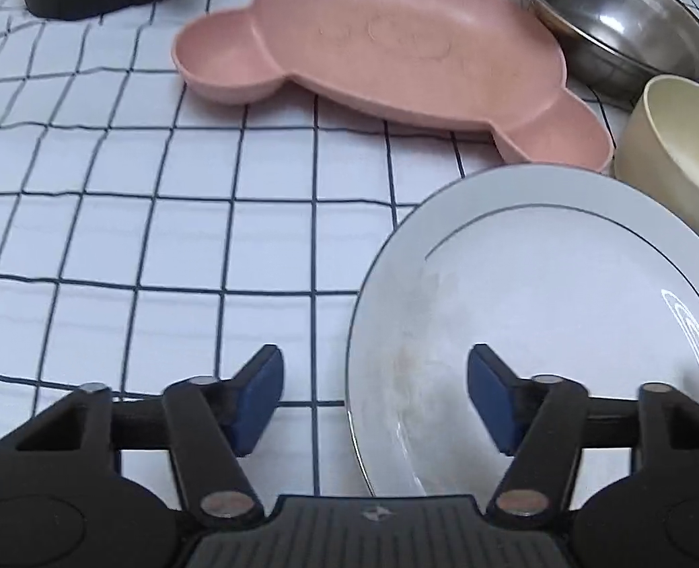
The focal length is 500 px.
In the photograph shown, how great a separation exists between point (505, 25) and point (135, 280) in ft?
0.892

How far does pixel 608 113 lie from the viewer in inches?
11.47

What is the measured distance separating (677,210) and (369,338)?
0.169 metres

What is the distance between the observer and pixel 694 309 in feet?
0.706

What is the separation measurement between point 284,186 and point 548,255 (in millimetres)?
131

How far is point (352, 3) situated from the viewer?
0.956 feet

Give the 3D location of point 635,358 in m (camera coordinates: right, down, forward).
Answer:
(0.135, 0.038, 0.211)

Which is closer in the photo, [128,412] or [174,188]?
[128,412]

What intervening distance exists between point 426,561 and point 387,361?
0.429 feet

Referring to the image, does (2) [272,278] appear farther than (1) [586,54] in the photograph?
No

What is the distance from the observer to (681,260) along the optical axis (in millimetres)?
215

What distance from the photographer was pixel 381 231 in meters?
0.227

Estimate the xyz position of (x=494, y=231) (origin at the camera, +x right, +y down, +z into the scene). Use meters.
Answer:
(0.065, -0.023, 0.219)

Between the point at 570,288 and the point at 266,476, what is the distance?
0.160 m

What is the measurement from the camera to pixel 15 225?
0.668 feet

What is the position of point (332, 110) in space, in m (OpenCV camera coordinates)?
(-0.010, -0.092, 0.258)

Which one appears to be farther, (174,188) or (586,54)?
(586,54)

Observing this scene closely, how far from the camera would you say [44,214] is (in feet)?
0.685

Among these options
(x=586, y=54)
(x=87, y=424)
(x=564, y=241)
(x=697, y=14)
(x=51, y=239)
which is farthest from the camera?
(x=697, y=14)

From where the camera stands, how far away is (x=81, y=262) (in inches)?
7.92

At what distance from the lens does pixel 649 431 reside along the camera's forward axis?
7.4 cm

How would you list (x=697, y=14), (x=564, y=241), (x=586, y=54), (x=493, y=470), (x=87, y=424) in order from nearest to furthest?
1. (x=87, y=424)
2. (x=493, y=470)
3. (x=564, y=241)
4. (x=586, y=54)
5. (x=697, y=14)

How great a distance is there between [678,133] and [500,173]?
0.162 metres
